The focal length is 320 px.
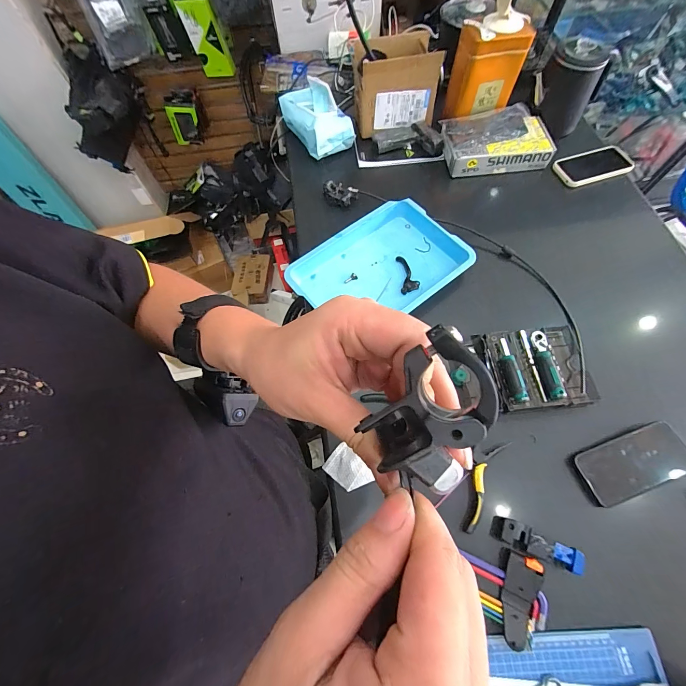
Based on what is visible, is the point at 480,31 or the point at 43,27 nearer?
the point at 480,31

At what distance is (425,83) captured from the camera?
0.73 metres

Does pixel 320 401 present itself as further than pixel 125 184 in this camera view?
No

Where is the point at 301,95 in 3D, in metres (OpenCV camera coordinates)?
(-0.104, -0.624, 0.793)

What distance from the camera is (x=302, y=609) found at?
4.29 inches

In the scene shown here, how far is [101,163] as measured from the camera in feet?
4.01

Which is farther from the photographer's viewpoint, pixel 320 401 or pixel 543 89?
pixel 543 89

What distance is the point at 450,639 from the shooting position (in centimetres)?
9.2

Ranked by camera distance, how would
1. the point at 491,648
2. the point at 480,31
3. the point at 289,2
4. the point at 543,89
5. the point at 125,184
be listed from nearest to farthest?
the point at 491,648 < the point at 480,31 < the point at 543,89 < the point at 289,2 < the point at 125,184

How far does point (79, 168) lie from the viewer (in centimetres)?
122.2

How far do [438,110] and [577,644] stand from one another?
1.20 m

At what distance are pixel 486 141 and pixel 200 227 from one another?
1.31m

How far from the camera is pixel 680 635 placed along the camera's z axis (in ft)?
1.46

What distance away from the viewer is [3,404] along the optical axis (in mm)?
142

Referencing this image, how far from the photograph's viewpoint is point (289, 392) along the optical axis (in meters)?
0.17

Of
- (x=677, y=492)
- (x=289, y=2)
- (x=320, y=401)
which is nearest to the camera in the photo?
(x=320, y=401)

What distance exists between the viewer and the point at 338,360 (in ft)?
0.53

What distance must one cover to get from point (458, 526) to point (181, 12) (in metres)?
1.51

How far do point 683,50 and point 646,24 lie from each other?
231 millimetres

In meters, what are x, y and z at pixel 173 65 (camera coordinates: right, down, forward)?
(-0.607, -0.998, 1.131)

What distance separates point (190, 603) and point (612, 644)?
530 mm

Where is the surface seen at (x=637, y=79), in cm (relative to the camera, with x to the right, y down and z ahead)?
(130.9, -117.1, 140.0)

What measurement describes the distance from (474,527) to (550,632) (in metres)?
0.14
